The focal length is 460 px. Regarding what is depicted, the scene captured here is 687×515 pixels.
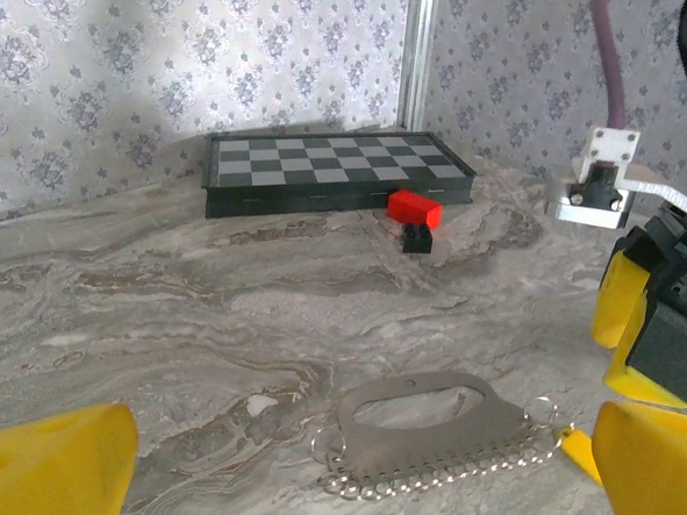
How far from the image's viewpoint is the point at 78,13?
53.7 centimetres

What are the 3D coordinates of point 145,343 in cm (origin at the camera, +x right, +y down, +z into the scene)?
(-16.3, 7.1, 38.0)

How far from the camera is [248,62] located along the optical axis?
27.43 inches

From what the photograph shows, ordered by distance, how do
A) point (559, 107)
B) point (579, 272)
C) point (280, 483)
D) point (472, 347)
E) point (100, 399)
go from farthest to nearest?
point (559, 107) → point (579, 272) → point (472, 347) → point (100, 399) → point (280, 483)

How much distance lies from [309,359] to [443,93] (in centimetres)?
71.2

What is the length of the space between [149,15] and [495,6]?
555 mm

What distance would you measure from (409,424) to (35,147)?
1.791 ft

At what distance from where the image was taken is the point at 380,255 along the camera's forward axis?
50.7 centimetres

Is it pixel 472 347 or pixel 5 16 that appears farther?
pixel 5 16

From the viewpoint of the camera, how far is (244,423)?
0.319 meters

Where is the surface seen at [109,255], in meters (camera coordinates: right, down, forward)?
(-0.246, -0.002, 0.486)

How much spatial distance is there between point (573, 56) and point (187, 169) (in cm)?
62.6

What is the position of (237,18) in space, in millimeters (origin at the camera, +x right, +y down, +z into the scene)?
(-153, -347, 661)

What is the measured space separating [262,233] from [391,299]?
18.3cm

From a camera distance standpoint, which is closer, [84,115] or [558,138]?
[84,115]

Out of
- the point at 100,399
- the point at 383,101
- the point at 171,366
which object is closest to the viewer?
the point at 100,399

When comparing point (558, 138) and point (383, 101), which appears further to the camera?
point (383, 101)

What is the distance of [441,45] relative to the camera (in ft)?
2.865

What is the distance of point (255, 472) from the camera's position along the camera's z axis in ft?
0.948

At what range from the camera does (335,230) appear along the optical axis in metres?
0.548

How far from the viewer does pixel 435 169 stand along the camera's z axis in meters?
0.620

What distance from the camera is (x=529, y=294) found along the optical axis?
0.457 meters

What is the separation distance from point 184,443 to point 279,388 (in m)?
0.075
